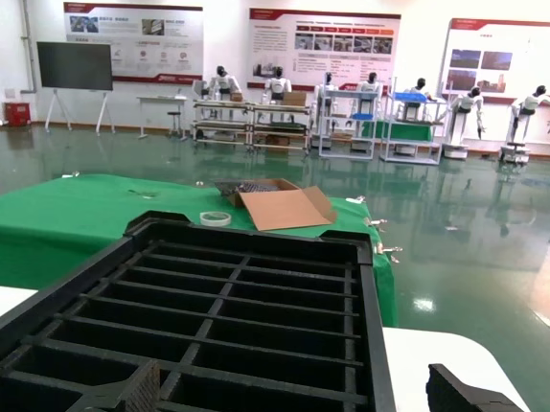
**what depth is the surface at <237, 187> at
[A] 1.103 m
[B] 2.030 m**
[A] 1.103 m

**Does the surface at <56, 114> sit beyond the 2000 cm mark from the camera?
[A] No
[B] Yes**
[A] No

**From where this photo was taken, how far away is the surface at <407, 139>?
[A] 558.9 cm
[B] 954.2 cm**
[A] 558.9 cm

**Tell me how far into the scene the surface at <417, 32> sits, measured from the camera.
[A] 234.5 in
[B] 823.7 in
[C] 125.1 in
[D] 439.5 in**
[A] 234.5 in

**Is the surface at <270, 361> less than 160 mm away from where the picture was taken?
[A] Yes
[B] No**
[B] No

